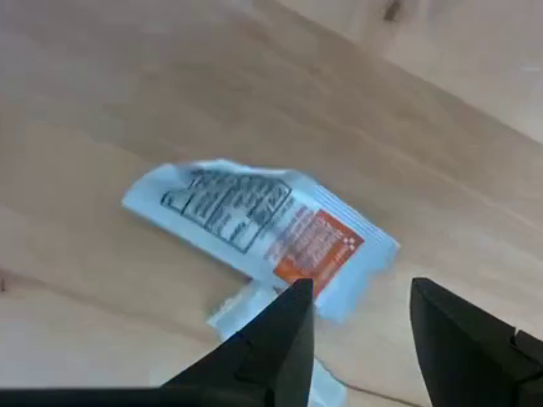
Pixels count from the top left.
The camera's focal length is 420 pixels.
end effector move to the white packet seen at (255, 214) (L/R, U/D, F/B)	Left: 0.030 meters, up: 0.021 meters, forward: 0.007 meters
